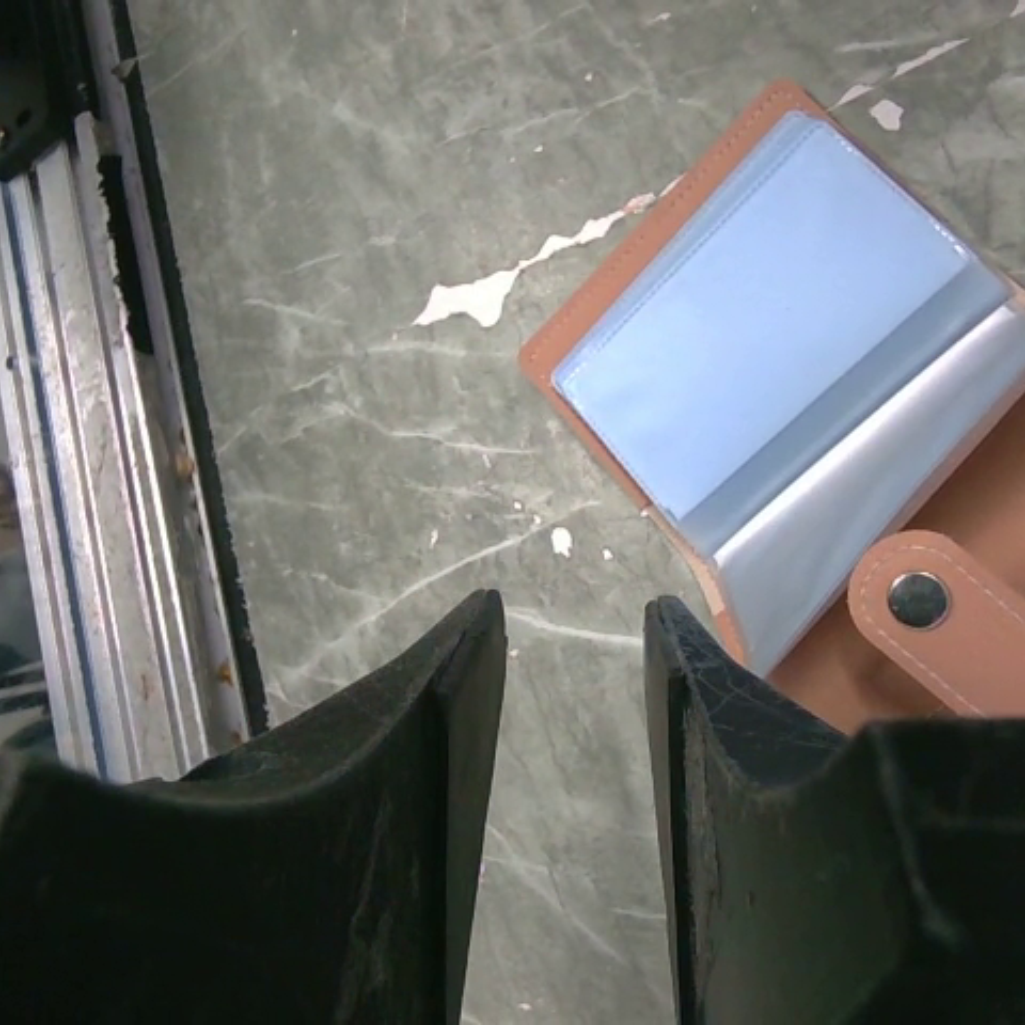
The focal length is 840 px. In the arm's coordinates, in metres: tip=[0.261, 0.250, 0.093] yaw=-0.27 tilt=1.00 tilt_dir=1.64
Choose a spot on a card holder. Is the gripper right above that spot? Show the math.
Card holder: pixel (782, 447)
Where the gripper would land: (721, 582)
Error right in the image ≈ 0.015 m
Error up in the image ≈ 0.034 m
Image right, in the arm's axes = (cos(yaw), sin(yaw)) = (cos(-0.27), sin(-0.27)) = (0.964, -0.267)
Image up, in the arm's axes = (-sin(yaw), cos(yaw)) = (0.267, 0.964)
Move = error right × image right + error up × image up = 0.015 × (0.964, -0.267) + 0.034 × (0.267, 0.964) = (0.024, 0.029) m
Goal = tip + move = (0.261, 0.250) + (0.024, 0.029) = (0.285, 0.279) m
Length of the move = √(0.024² + 0.029²) = 0.038 m
Lined up (within 0.02 m)? 0.038 ≥ 0.02, so no
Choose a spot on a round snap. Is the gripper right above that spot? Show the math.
Round snap: pixel (919, 598)
Where the gripper would land: (721, 582)
Error right in the image ≈ 0.054 m
Error up in the image ≈ 0.003 m
Image right, in the arm's axes = (cos(yaw), sin(yaw)) = (cos(-0.27), sin(-0.27)) = (0.964, -0.267)
Image up, in the arm's axes = (-sin(yaw), cos(yaw)) = (0.267, 0.964)
Move = error right × image right + error up × image up = 0.054 × (0.964, -0.267) + 0.003 × (0.267, 0.964) = (0.053, -0.012) m
Goal = tip + move = (0.261, 0.250) + (0.053, -0.012) = (0.314, 0.238) m
Length of the move = √(0.053² + (-0.012)²) = 0.054 m
Lined up (within 0.02 m)? 0.054 ≥ 0.02, so no
